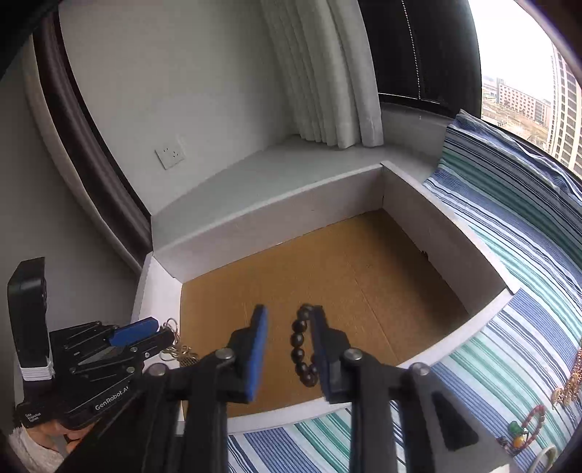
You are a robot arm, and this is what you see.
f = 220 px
The surface at <214, 82> is at a depth of 57.1cm.
The surface at <179, 189> lies at roughly 73.4cm from the camera.
The range from the camera to the surface at <318, 290> is 34.0cm.
The distance from the camera to the surface at <394, 293> is 29.8cm.
distance from the surface at <394, 293> to the surface at <318, 290> is roughly 11.7cm
The actual distance between the surface at <417, 204> and the surface at <150, 171> is close to 78.6cm.
